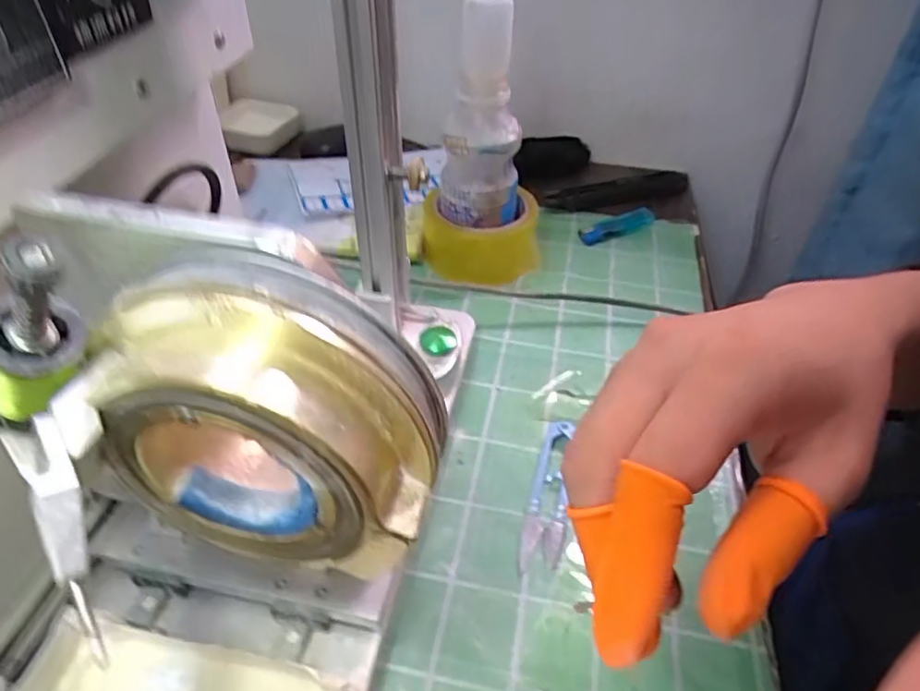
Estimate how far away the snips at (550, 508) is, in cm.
36.0
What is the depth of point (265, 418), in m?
0.17
